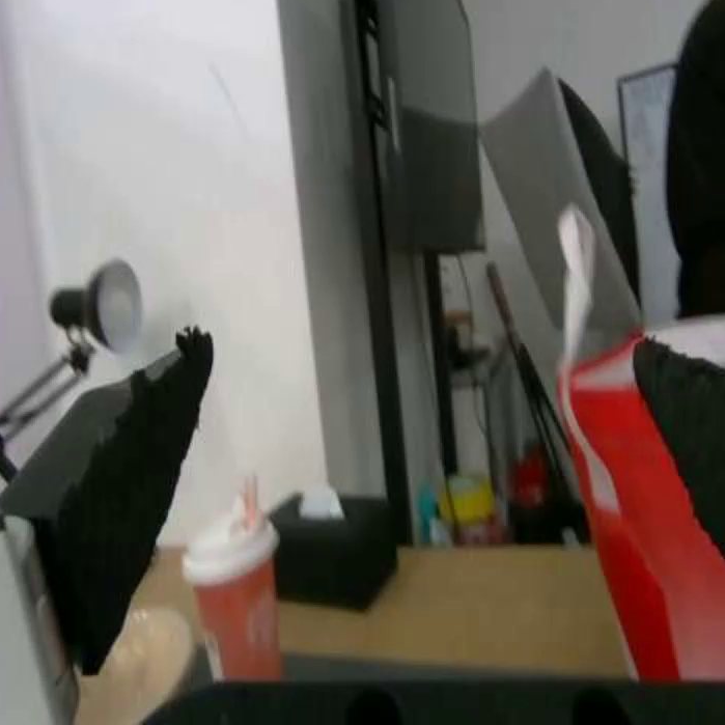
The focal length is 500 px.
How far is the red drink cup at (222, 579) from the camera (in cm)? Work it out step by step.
Real span ≈ 8.2 cm
Edges: (186, 580), (274, 578)
Apparent span = sqrt((274 - 186)^2 + (580 - 578)^2) = 88 px
Depth = focal length * real span / apparent span = 500 * 8.2 / 88 = 46.6 cm
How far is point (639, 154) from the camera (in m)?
2.695
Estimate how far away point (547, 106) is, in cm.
160.8
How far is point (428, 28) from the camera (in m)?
1.097
